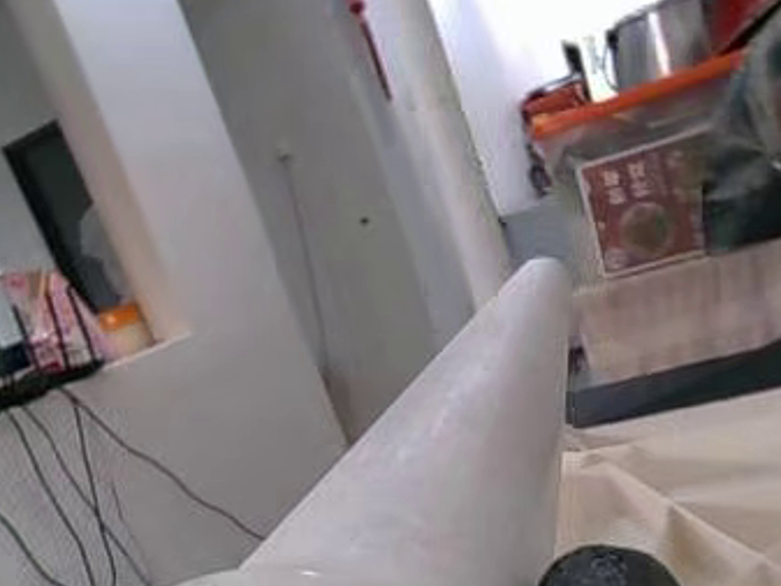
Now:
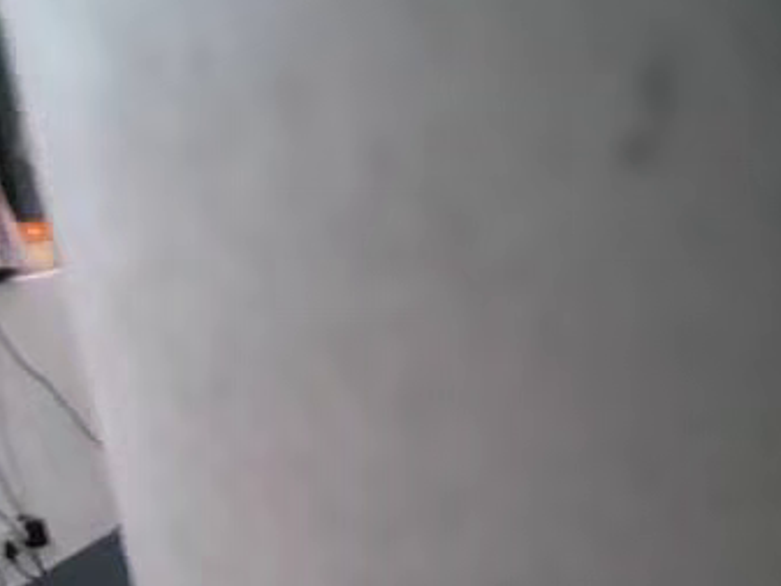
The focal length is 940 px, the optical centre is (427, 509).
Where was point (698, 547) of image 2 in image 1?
out of view
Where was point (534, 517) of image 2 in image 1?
out of view
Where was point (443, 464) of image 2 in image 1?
out of view
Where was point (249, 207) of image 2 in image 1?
out of view
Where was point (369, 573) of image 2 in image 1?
out of view
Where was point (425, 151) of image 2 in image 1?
out of view
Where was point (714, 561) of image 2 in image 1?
out of view
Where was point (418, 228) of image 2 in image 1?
out of view
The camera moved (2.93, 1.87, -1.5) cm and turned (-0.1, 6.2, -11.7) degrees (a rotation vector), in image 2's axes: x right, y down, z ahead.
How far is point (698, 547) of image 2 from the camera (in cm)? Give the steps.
In image 1: out of view, so can't triangulate
Depth by eye ≈ 5.2 cm
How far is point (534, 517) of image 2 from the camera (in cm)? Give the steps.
In image 1: out of view, so can't triangulate
Depth by eye ≈ 5.2 cm
